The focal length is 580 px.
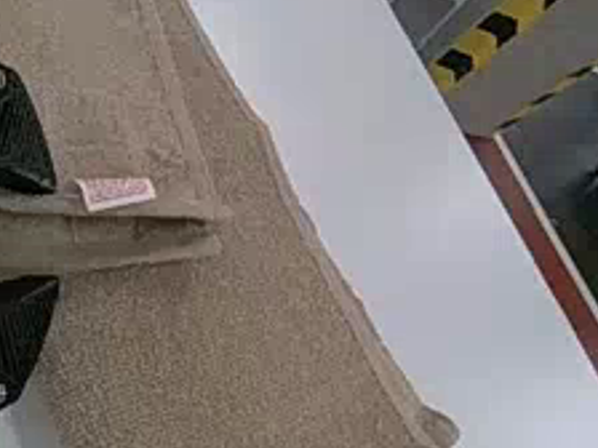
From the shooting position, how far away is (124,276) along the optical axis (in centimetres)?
23.7

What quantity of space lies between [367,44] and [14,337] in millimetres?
415

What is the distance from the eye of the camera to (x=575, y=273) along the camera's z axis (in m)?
2.89

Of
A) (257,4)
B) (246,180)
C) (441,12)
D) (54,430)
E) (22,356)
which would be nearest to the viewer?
(22,356)

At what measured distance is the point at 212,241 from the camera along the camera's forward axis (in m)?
0.27

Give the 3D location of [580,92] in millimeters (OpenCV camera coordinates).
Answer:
(2350, -1109, 5052)

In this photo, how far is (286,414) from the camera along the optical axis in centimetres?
24.3

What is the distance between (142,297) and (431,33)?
7.228 feet

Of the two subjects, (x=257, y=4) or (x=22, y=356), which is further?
(x=257, y=4)

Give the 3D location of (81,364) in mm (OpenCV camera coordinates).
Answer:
(-81, 52, 209)

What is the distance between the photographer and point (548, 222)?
300.6 cm

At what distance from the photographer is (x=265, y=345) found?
0.25m

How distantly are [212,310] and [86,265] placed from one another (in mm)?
57

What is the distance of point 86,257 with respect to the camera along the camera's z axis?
226mm

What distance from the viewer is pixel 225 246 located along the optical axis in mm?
271

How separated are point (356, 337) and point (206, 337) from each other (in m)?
0.08

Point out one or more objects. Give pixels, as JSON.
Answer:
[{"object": "pale label", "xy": [118, 193]}]

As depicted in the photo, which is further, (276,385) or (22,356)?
(276,385)
